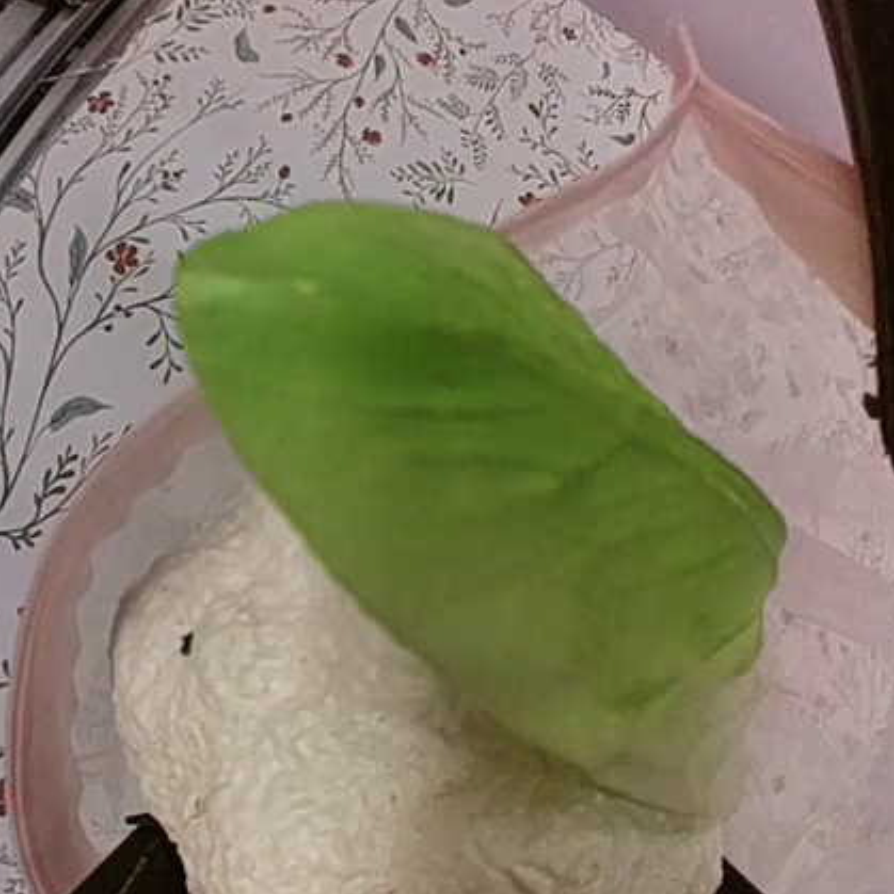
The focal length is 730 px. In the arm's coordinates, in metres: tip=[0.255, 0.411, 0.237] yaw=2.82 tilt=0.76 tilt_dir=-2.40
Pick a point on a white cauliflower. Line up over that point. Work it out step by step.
White cauliflower: at (365, 835)
Going straight down, the gripper lands at: (405, 838)
Gap right in the picture ≈ -0.015 m
Gap up in the picture ≈ 0.009 m
Picture right, in the arm's axes = (cos(yaw), sin(yaw)) = (cos(2.82), sin(2.82)) = (-0.949, 0.316)
Picture up, in the arm's axes = (-sin(yaw), cos(yaw)) = (-0.316, -0.949)
Move = gap right × picture right + gap up × picture up = -0.015 × (-0.949, 0.316) + 0.009 × (-0.316, -0.949) = (0.011, -0.013) m
Goal = tip + move = (0.255, 0.411) + (0.011, -0.013) = (0.266, 0.398) m
Distance to move = √(0.011² + (-0.013)²) = 0.017 m
Already lined up (within 0.02 m)? 0.017 < 0.02, so yes
